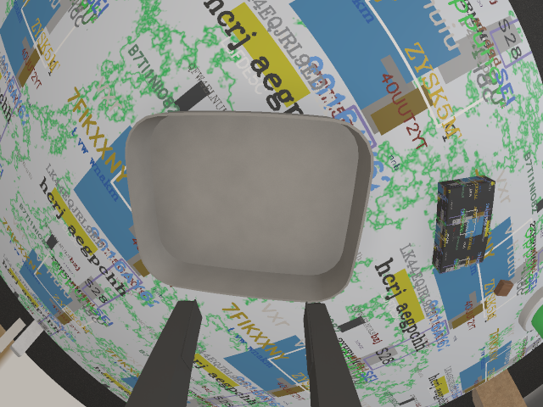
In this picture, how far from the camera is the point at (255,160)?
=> Close to 21.8 centimetres.
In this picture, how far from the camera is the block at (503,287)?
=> Close to 23.9 centimetres.
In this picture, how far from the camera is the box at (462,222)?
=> Close to 20.2 centimetres.
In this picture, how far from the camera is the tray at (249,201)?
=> Close to 23.2 centimetres.
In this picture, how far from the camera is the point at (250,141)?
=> Close to 21.2 centimetres.
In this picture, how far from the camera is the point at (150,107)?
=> Close to 21.0 centimetres.
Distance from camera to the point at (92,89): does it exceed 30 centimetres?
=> No.
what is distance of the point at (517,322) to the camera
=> Roughly 27.6 centimetres from the viewpoint.
